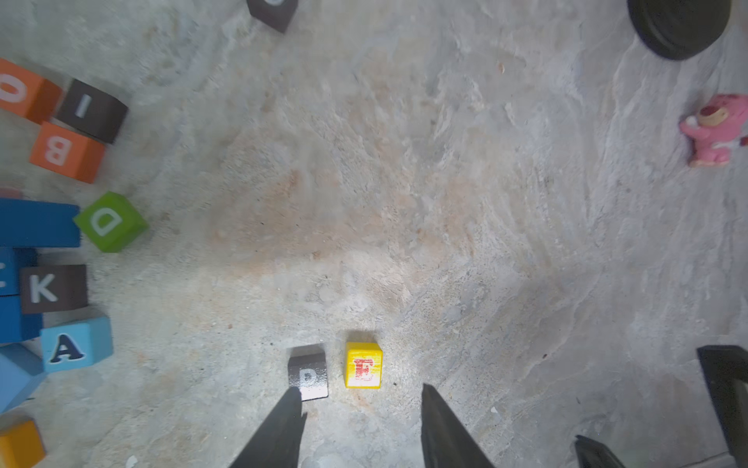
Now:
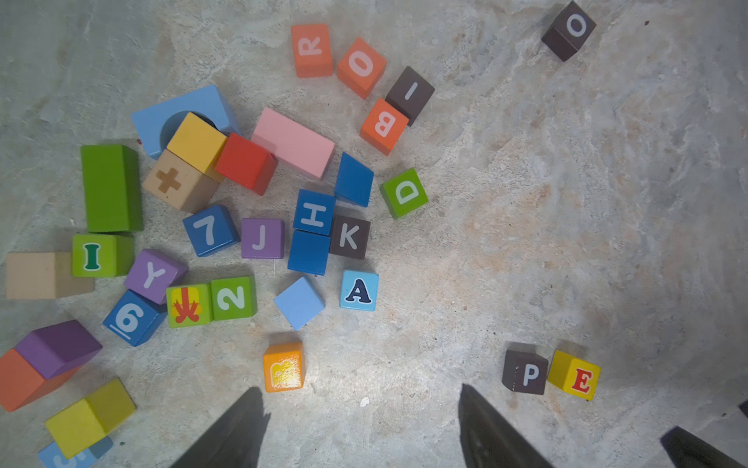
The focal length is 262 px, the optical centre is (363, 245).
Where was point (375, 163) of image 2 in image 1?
[78, 195]
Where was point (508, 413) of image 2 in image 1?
[310, 423]
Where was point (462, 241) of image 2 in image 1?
[208, 255]
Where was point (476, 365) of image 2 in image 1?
[258, 384]
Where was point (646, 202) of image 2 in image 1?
[413, 162]
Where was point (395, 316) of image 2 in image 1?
[146, 357]
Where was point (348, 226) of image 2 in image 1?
[39, 277]
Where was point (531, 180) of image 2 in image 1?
[275, 170]
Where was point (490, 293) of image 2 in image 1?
[255, 302]
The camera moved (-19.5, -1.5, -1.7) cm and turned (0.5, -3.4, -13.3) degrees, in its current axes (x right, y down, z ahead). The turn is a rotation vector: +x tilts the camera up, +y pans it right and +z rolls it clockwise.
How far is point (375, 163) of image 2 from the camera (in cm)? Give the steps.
Same point in image 1: (78, 195)
Lens distortion: small
Corrected for the turn = (78, 195) rotated by (-0.5, 3.4, 13.3) degrees = (128, 142)
Parallax in x = 128 - 375 = -247 px
Pixels from centre = 128 - 363 = -235 px
Depth = (focal length * move right - pixels from centre * move ahead) / parallax = (262 * (-19.5) - (-235) * (-1.7)) / (-247) = (-5109 - 399.5) / (-247) = -5508.5 / (-247) = 22.3 cm
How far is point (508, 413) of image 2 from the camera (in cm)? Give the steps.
Same point in image 1: (310, 423)
Lens distortion: small, but non-square pixels can throw off triangulation
Depth by eye ≈ 23.6 cm
